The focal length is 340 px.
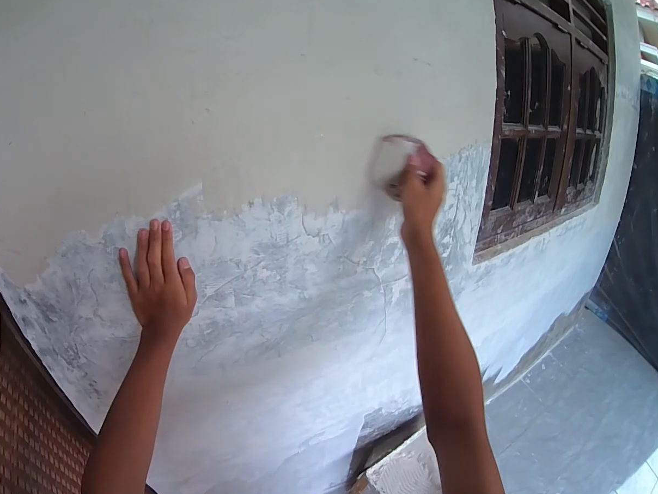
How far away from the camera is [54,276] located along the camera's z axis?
1.114 ft

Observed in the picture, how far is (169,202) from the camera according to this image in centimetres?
38.2

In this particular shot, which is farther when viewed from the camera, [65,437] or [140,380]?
[65,437]

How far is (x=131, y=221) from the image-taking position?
14.49 inches

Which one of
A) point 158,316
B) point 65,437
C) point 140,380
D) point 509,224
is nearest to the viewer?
point 140,380

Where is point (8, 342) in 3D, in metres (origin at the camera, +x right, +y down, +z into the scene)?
(-0.552, 0.181, 0.367)

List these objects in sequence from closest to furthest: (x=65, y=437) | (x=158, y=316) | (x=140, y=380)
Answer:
(x=140, y=380)
(x=158, y=316)
(x=65, y=437)

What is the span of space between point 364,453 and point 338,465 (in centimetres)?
12.1

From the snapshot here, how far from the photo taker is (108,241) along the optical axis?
0.361 meters

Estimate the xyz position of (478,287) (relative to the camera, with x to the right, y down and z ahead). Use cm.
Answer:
(41.3, 10.6, 84.4)

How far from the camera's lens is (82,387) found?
0.442 meters

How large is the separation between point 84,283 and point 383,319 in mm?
566

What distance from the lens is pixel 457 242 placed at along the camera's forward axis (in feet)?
2.292

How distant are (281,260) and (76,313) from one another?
32.8 centimetres

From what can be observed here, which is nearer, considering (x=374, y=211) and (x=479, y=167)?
(x=374, y=211)

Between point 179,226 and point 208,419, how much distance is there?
0.471m

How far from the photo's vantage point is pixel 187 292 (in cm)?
42.5

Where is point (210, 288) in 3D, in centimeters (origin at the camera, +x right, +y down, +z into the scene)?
(-17.2, 6.2, 46.7)

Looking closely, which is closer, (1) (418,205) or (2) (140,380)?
(2) (140,380)

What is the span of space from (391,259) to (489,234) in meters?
0.379

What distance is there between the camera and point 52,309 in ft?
1.175

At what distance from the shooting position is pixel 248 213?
1.453 ft

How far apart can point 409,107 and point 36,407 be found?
0.844 metres
